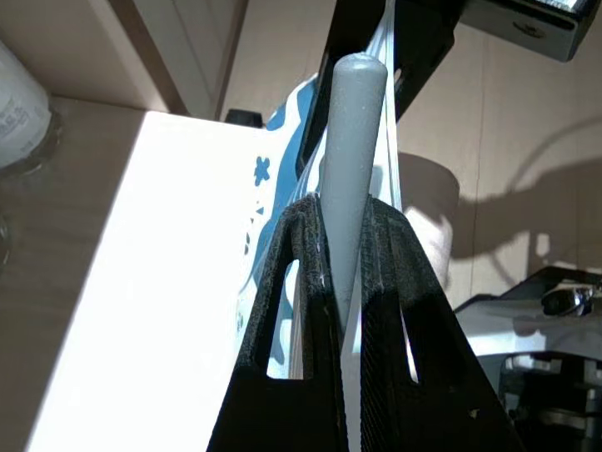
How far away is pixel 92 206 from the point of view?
0.340 m

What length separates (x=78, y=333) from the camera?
312mm

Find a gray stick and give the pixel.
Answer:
(348, 168)

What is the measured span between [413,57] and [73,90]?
0.264 m

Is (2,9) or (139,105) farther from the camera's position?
(139,105)

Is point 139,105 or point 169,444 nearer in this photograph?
point 169,444

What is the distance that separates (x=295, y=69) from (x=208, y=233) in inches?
40.00

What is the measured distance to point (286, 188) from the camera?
7.97 inches

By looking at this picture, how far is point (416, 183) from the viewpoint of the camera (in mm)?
334

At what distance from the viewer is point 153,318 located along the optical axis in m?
0.312

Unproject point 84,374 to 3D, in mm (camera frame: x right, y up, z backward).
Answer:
(-123, -84, -304)

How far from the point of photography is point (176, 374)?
0.985 feet

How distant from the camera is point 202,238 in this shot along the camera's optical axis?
327 mm

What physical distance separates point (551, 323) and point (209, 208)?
0.638 metres

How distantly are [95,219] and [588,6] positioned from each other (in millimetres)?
287

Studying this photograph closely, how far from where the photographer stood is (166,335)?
0.308m

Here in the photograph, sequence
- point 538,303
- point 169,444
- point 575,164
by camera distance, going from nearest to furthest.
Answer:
point 169,444 < point 538,303 < point 575,164

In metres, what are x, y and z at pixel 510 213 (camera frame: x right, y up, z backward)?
(0.432, 0.025, -1.120)
